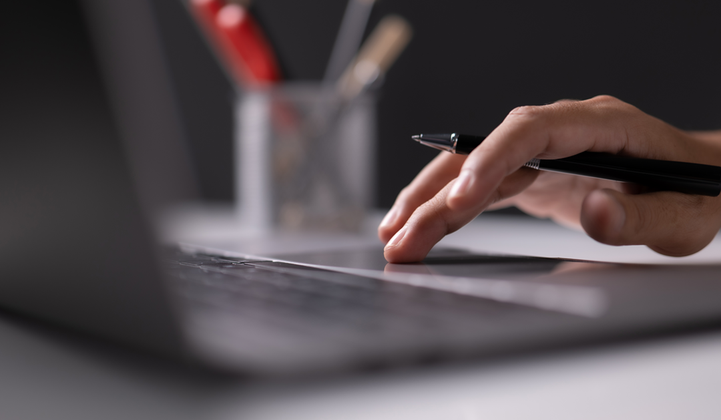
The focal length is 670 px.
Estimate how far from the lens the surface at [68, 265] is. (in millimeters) Roughly 175 millimeters from the viewpoint.
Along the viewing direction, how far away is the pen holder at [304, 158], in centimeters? Estimated at 44.6 centimeters.
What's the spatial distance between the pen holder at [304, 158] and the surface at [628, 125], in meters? Approximately 0.229 meters.
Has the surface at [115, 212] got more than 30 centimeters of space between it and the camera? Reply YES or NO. NO
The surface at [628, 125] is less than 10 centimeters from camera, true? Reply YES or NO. NO
